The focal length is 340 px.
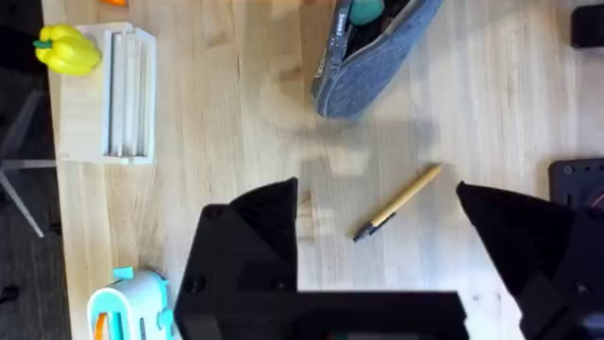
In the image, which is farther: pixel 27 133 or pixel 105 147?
pixel 27 133

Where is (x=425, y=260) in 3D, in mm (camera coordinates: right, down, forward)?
(162, 111, 443)

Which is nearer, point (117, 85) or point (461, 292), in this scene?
point (461, 292)

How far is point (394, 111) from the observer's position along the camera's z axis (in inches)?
17.43

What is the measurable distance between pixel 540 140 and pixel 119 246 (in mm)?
602

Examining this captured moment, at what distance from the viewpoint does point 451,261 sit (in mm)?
436

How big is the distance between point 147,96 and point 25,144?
149.2 centimetres

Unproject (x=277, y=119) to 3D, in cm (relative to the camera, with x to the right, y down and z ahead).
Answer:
(-3.0, -7.5, 47.4)

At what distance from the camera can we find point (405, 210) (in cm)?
44.5

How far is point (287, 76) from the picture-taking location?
0.469 meters

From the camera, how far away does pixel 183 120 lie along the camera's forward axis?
0.503 meters

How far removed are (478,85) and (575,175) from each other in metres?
0.150

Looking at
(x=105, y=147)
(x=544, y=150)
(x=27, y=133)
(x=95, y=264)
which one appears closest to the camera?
(x=544, y=150)

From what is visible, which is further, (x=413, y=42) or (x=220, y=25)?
(x=220, y=25)

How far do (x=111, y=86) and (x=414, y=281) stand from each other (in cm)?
48.4

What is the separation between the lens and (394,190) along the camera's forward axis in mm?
447

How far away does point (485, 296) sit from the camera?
0.430 metres

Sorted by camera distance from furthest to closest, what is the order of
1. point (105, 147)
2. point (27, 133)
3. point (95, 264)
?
point (27, 133), point (95, 264), point (105, 147)

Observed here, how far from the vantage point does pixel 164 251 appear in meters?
0.519

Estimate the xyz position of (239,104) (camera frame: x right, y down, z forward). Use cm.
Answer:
(-8.5, -9.8, 48.5)

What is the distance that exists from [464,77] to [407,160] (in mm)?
121

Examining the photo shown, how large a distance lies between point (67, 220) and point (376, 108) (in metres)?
0.513

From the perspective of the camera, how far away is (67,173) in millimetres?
551
